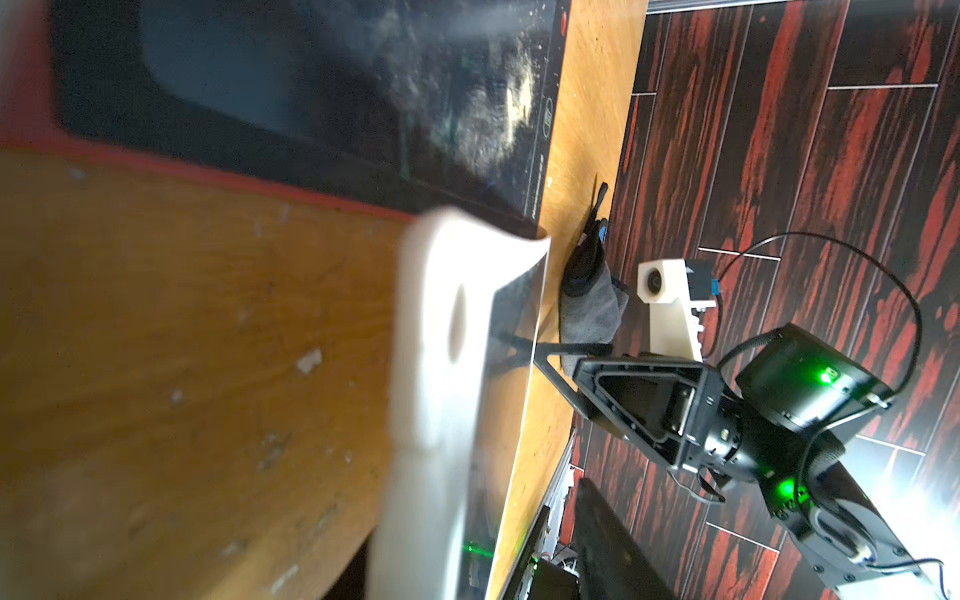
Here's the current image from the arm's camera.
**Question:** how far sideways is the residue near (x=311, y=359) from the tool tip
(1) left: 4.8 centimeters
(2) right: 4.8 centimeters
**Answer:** (1) left: 4.8 centimeters

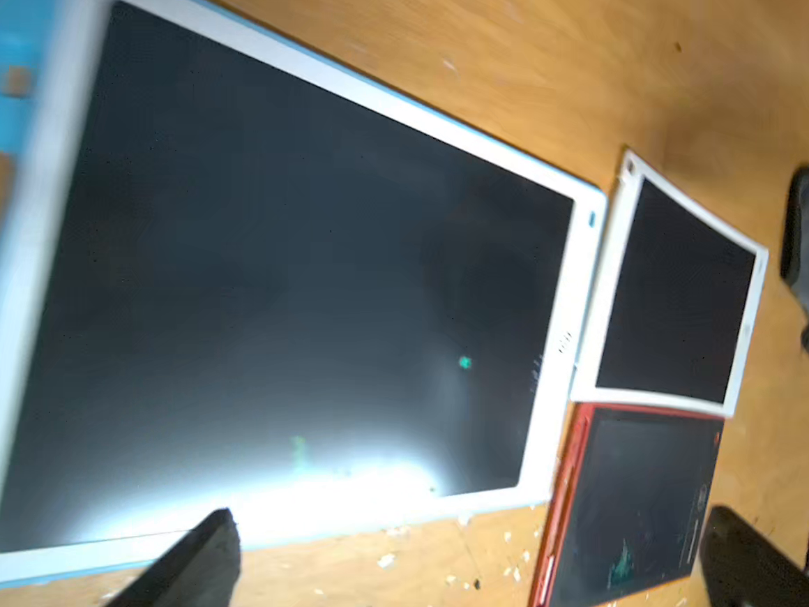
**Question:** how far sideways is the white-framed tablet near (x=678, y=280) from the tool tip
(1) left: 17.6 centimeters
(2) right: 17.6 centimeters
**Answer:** (2) right: 17.6 centimeters

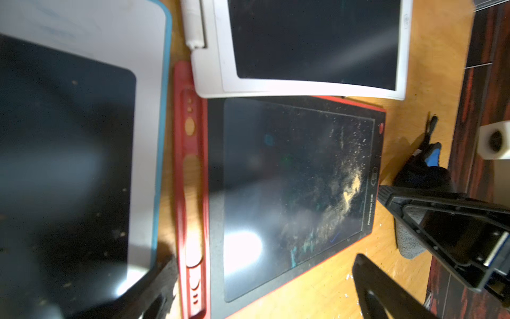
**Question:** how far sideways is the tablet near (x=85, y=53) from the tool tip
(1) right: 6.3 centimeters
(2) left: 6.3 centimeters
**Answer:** (2) left: 6.3 centimeters

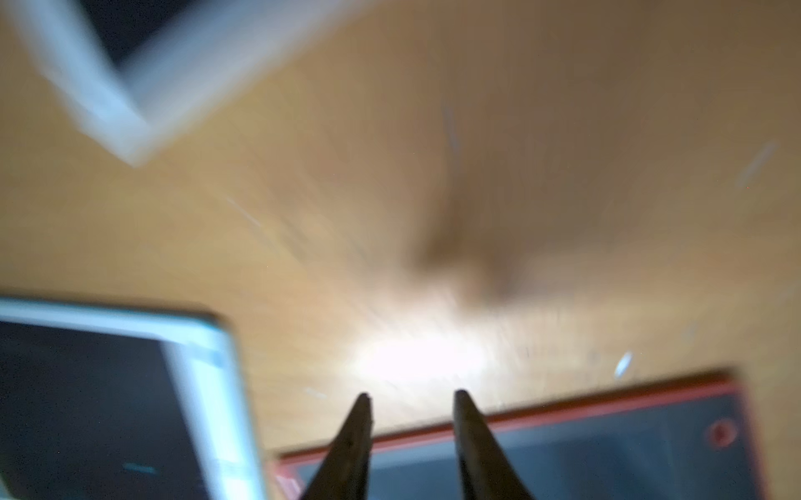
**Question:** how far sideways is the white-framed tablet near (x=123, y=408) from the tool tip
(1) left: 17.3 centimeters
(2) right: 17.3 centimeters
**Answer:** (1) left: 17.3 centimeters

